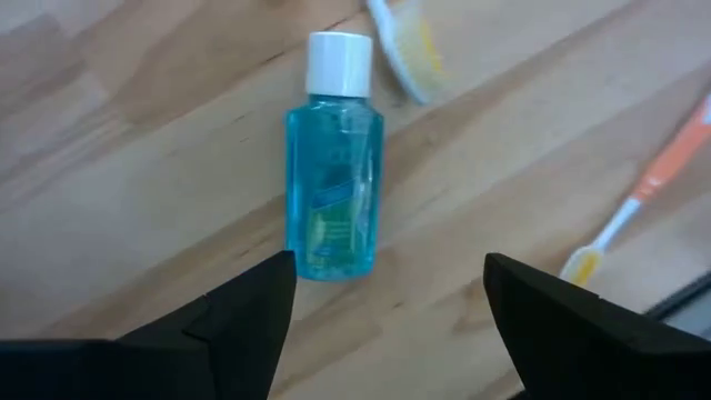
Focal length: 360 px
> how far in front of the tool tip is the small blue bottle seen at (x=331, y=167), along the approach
2.6 centimetres or so.
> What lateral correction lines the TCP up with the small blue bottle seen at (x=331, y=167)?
Looks like 2.0 centimetres left.
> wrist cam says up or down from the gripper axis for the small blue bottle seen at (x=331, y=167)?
It has to go up to point at the small blue bottle seen at (x=331, y=167).
